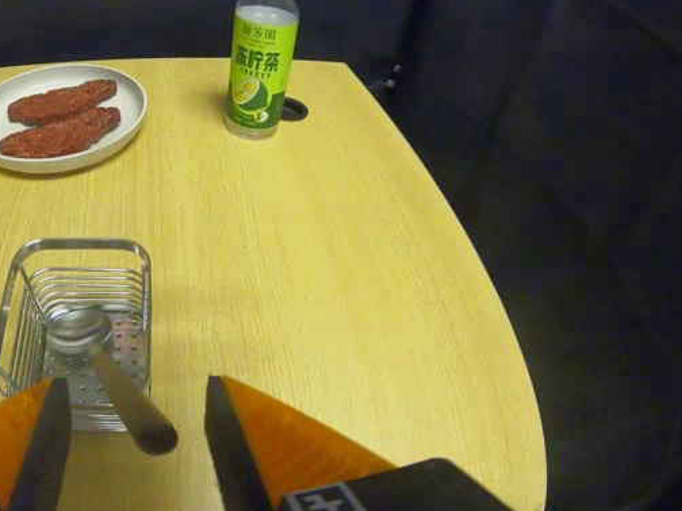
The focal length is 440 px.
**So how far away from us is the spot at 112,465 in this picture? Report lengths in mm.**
approximately 213 millimeters

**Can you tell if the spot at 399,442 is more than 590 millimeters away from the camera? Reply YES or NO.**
NO

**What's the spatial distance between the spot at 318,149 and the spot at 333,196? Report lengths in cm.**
approximately 8 centimeters

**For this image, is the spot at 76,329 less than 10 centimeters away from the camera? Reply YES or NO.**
NO

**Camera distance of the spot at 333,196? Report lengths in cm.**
approximately 41 centimeters

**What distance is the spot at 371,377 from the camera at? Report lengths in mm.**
approximately 306 millimeters

